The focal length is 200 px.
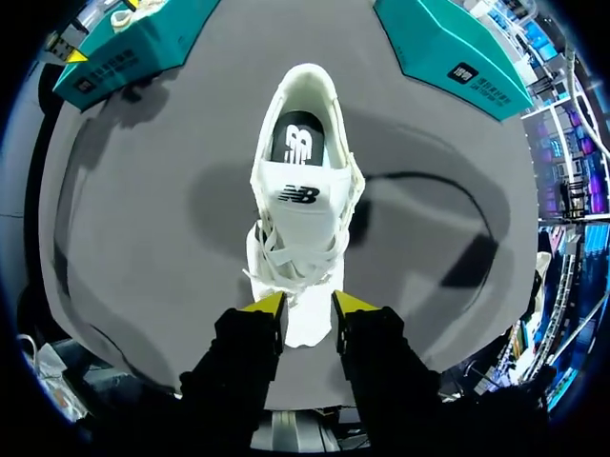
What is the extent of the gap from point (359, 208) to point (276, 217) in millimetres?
156

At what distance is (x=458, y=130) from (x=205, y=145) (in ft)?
1.467

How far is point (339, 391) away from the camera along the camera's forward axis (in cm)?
24.8

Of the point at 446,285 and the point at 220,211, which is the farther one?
the point at 446,285

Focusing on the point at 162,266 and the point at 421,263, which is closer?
the point at 162,266

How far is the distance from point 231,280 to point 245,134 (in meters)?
0.192

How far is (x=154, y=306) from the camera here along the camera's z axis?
21.9 cm

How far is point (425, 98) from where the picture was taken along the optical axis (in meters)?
0.283

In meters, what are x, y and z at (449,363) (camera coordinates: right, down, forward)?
(0.308, 0.316, 0.277)

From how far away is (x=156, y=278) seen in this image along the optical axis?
0.223 metres

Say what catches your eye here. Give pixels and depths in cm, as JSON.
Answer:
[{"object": "tongue", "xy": [300, 195], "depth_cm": 12.9}]

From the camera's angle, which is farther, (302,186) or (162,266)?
(162,266)

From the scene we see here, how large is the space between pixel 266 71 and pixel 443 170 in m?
0.331

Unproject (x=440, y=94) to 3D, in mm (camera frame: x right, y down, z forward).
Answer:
(268, -256, 289)

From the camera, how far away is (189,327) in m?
0.225

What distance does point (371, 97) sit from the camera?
268mm

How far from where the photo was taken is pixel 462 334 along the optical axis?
0.924ft

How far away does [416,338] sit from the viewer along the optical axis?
26.7cm
